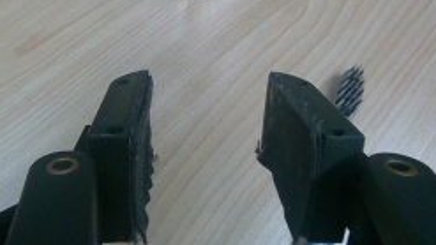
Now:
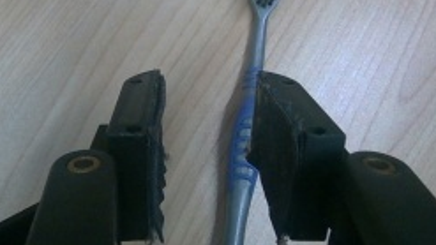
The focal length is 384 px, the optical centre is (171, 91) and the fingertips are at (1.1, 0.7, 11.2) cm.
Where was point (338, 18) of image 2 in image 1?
[401, 136]
